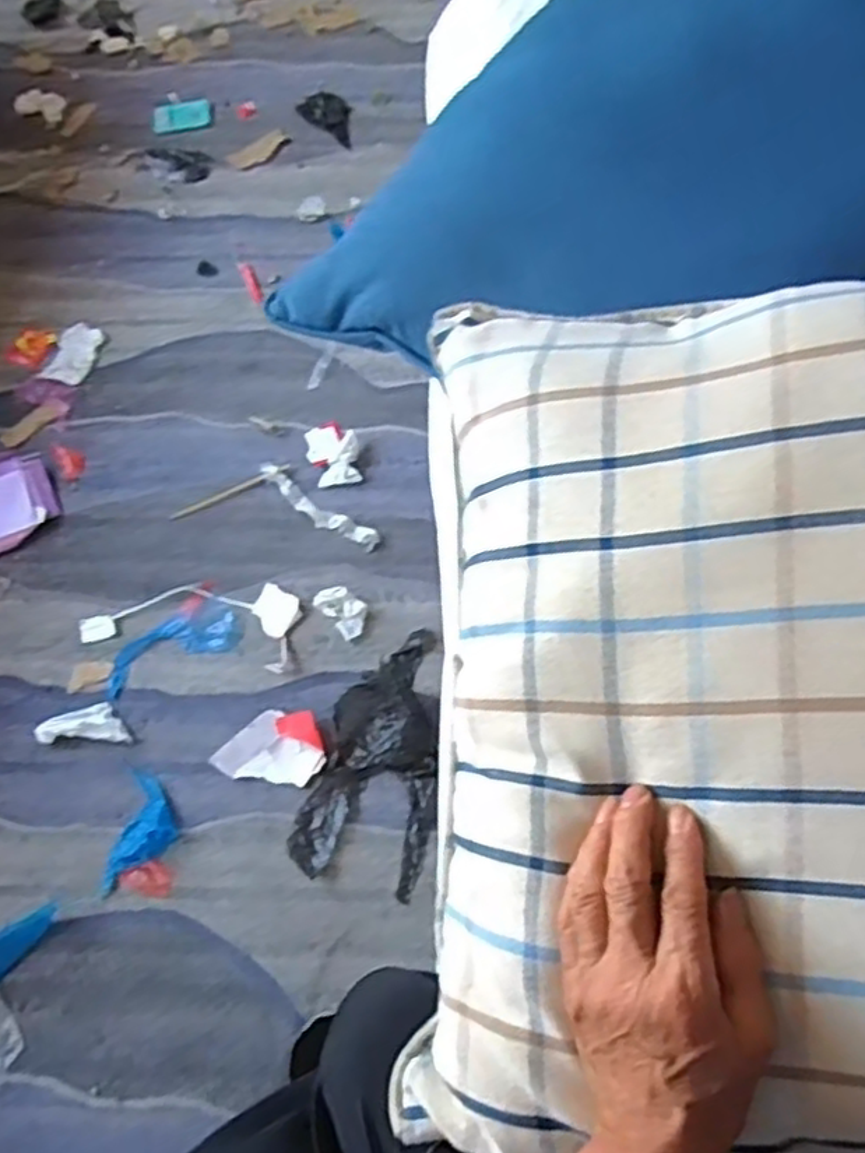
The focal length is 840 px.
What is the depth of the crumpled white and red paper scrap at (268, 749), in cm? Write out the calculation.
Edges: (210, 758), (326, 758)
True size ≈ 14.8 cm
Size in pixels = 326 - 210 = 116 px
Distance from the camera = focal length * true size / size in pixels = 840 * 14.8 / 116 = 107.2 cm
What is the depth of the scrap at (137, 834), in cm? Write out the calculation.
Edges: (149, 775), (106, 896)
True size ≈ 15.9 cm
Size in pixels = sqrt((149 - 106)^2 + (896 - 775)^2) = 128 px
Distance from the camera = focal length * true size / size in pixels = 840 * 15.9 / 128 = 104.3 cm
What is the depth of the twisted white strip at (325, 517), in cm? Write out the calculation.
Edges: (260, 470), (375, 548)
True size ≈ 20.2 cm
Size in pixels = sqrt((375 - 260)^2 + (548 - 470)^2) = 139 px
Distance from the camera = focal length * true size / size in pixels = 840 * 20.2 / 139 = 122.1 cm
